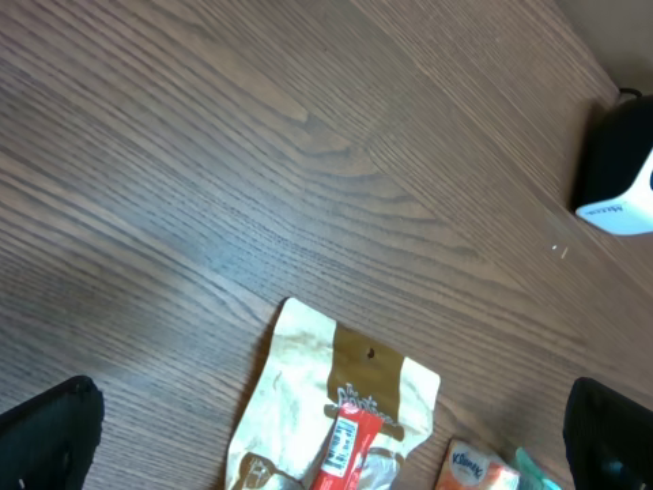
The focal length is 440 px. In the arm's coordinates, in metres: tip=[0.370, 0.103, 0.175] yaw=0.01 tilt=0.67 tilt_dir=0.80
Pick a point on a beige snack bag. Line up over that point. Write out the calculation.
Beige snack bag: at (331, 368)
Where the gripper would land: (173, 301)
Error right in the picture ~ 0.096 m
Error up in the picture ~ -0.046 m
Picture right, in the arm's axes = (cos(yaw), sin(yaw)) = (cos(0.01), sin(0.01)) = (1.000, 0.010)
Picture up, in the arm's axes = (-sin(yaw), cos(yaw)) = (-0.010, 1.000)
Move = error right * picture right + error up * picture up = 0.096 * (1.000, 0.010) + (-0.046) * (-0.010, 1.000) = (0.096, -0.045) m
Goal = tip + move = (0.370, 0.103) + (0.096, -0.045) = (0.466, 0.058) m
Length of the move = sqrt(0.096**2 + (-0.045)**2) = 0.106 m
Lined up before moving (within 0.02 m)? 0.106 >= 0.02, so no
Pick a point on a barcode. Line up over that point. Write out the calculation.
Barcode: at (336, 460)
Where the gripper would land: (173, 301)
Error right in the picture ~ 0.090 m
Error up in the picture ~ -0.098 m
Picture right, in the arm's axes = (cos(yaw), sin(yaw)) = (cos(0.01), sin(0.01)) = (1.000, 0.010)
Picture up, in the arm's axes = (-sin(yaw), cos(yaw)) = (-0.010, 1.000)
Move = error right * picture right + error up * picture up = 0.090 * (1.000, 0.010) + (-0.098) * (-0.010, 1.000) = (0.091, -0.097) m
Goal = tip + move = (0.370, 0.103) + (0.091, -0.097) = (0.461, 0.006) m
Length of the move = sqrt(0.091**2 + (-0.097)**2) = 0.133 m
Lined up before moving (within 0.02 m)? 0.133 >= 0.02, so no
